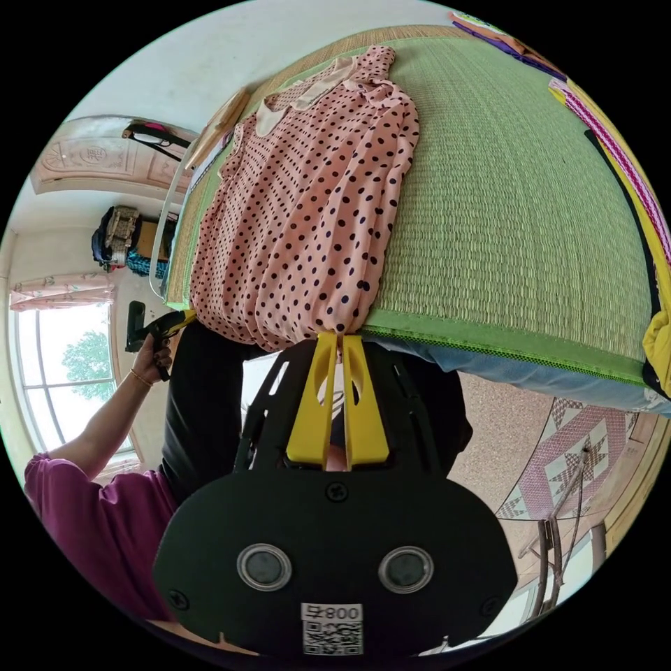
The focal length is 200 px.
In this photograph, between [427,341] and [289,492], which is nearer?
[289,492]

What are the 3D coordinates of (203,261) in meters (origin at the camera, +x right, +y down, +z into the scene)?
(-0.313, -0.185, 0.369)

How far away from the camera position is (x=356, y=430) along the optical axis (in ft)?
0.222

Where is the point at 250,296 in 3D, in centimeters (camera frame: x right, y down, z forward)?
(-12.1, -6.2, 24.9)

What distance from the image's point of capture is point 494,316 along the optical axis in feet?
0.384

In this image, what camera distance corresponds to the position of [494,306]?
0.116 meters

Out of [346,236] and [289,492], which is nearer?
[289,492]

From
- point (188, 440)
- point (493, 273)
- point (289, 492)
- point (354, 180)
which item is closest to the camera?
point (289, 492)

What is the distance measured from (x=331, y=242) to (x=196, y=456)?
465mm

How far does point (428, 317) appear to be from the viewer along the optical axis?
144 millimetres

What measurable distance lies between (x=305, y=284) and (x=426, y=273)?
11.4 cm

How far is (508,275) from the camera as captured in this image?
108 millimetres

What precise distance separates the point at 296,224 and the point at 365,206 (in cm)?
8.9

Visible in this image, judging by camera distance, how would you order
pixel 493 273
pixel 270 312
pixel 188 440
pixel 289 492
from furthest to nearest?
pixel 188 440 > pixel 270 312 > pixel 493 273 > pixel 289 492

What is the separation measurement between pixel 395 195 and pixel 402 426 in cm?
18.4

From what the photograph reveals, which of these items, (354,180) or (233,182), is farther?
(233,182)

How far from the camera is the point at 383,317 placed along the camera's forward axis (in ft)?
0.541

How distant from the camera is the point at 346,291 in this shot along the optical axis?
0.533ft

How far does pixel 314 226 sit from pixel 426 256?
129mm

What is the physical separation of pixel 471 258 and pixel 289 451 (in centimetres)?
16.9

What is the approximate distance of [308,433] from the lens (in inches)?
2.60

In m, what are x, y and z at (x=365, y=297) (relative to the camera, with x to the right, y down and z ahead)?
(0.023, -0.037, 0.163)

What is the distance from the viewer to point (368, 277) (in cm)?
16.0
